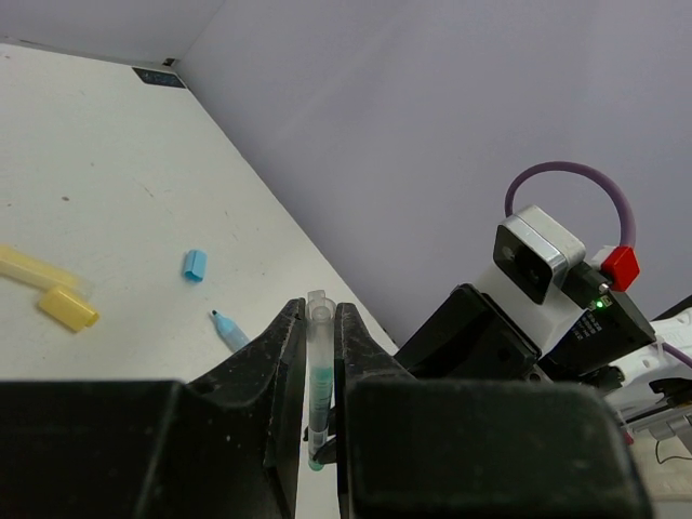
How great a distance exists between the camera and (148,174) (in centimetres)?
55.6

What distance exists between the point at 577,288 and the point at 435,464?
22.2cm

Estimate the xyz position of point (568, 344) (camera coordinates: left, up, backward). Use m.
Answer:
(-0.157, -0.055, -0.287)

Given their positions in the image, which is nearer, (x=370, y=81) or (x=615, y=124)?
(x=615, y=124)

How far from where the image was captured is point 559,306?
23.3 centimetres

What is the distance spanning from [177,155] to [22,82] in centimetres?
19.9

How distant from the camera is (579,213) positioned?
692 mm

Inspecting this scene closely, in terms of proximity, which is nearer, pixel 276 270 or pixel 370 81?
pixel 276 270

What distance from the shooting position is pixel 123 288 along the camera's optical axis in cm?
42.8

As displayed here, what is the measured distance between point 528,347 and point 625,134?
0.58 meters

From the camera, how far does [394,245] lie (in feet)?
2.65

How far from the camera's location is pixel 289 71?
0.77 meters

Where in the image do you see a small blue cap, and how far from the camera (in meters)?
[196,265], 0.504 meters

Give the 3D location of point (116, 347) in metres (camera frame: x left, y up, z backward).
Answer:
(0.203, -0.077, -0.385)

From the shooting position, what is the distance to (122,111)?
0.59 metres

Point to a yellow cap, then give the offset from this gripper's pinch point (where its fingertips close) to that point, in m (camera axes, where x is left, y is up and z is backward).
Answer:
(68, 308), offset (0.222, -0.021, -0.206)

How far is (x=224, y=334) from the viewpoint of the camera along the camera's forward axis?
1.597 ft

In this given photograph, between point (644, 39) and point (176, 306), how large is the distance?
73.2cm

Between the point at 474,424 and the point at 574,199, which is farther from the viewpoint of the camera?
the point at 574,199
